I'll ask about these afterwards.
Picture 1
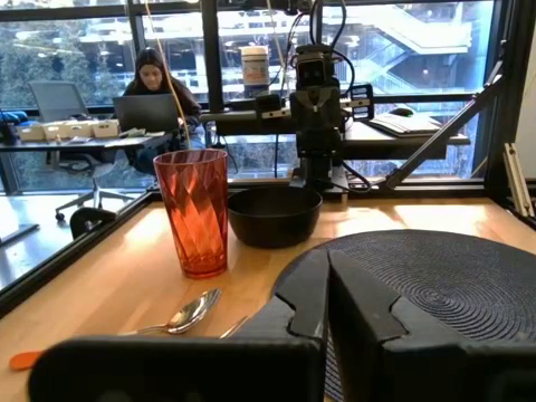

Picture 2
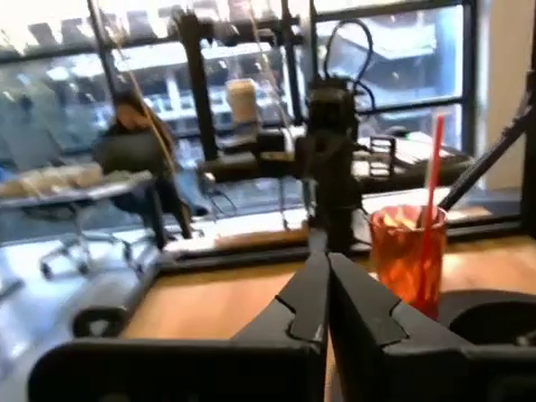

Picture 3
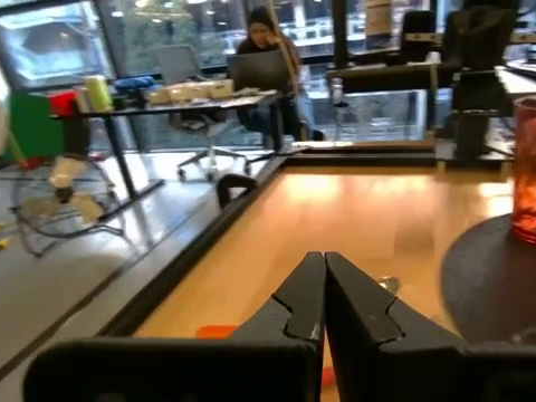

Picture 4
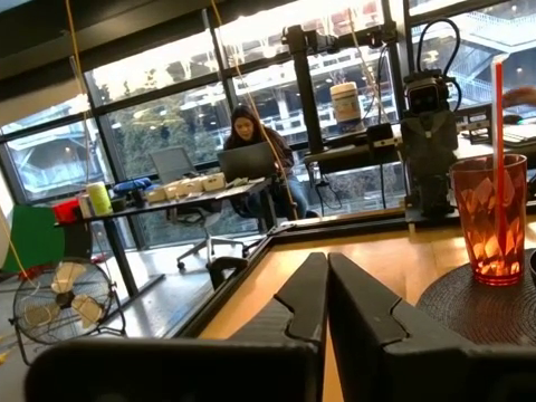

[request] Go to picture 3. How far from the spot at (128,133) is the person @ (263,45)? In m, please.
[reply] About 2.16 metres apart.
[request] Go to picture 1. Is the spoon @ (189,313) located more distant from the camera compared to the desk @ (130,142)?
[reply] No
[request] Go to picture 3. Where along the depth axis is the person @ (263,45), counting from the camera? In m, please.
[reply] It's about 2.39 metres away.
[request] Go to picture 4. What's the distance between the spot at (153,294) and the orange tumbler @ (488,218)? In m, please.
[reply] roughly 2.86 metres
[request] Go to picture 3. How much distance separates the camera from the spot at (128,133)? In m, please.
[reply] It's 3.94 metres away.
